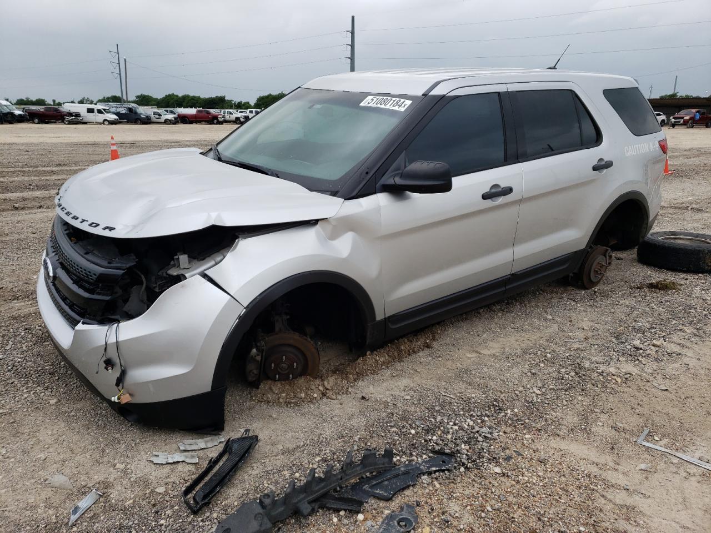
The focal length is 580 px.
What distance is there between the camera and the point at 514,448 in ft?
9.84

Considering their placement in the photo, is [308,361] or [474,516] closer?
[474,516]

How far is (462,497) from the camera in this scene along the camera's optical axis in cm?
264

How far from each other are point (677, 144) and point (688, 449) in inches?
946

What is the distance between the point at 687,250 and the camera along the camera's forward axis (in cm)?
566

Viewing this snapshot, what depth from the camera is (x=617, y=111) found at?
492 cm

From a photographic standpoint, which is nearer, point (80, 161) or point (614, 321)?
point (614, 321)

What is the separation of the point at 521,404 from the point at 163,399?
6.59ft

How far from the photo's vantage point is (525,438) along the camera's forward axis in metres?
3.09

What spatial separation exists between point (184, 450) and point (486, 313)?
2.69 m

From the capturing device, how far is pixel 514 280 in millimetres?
4246

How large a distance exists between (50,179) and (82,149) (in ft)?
23.2

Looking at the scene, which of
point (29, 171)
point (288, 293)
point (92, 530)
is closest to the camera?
point (92, 530)

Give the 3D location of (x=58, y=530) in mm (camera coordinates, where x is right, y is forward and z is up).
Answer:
(-1237, 2422, -1098)

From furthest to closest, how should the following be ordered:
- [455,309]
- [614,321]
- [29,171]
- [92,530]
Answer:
[29,171] > [614,321] > [455,309] > [92,530]

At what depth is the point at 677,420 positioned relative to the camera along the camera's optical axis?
10.9ft

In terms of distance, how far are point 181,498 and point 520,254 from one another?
2763 millimetres

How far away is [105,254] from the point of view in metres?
2.91

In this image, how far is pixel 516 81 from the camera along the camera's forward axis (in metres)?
4.17

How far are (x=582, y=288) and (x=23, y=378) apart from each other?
14.5 feet

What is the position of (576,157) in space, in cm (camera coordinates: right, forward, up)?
(168, 443, 83)

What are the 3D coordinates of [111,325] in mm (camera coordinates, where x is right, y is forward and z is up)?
(-1134, 2711, -273)

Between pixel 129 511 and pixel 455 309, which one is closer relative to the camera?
pixel 129 511
